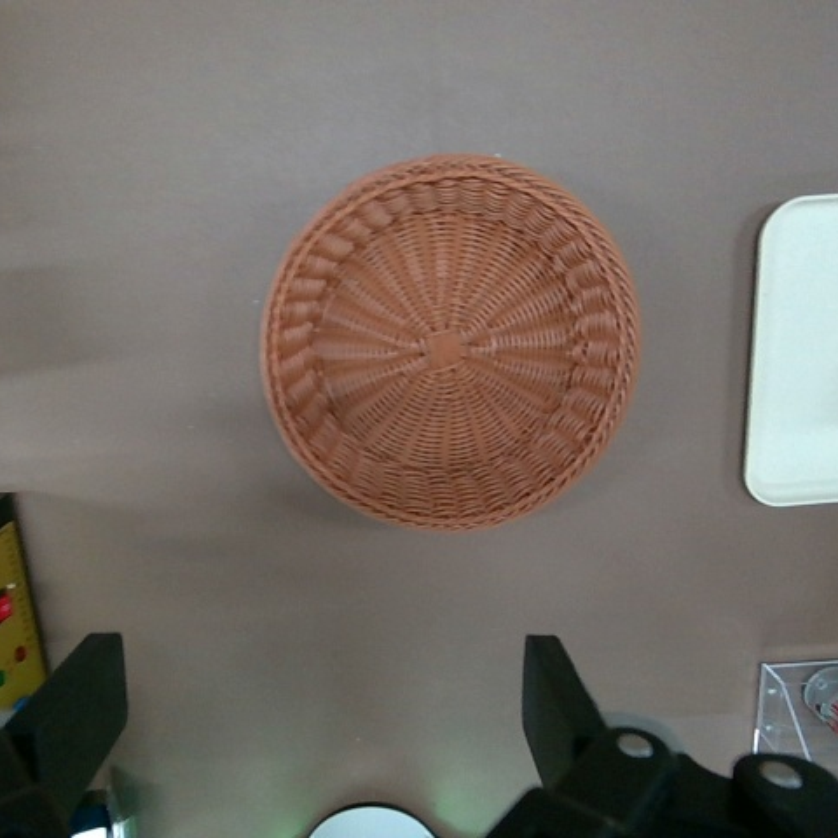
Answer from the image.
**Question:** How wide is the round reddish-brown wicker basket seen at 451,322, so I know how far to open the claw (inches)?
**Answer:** I'd say 11.4 inches.

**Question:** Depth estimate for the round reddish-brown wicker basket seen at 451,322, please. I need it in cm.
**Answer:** That's 56.1 centimeters.

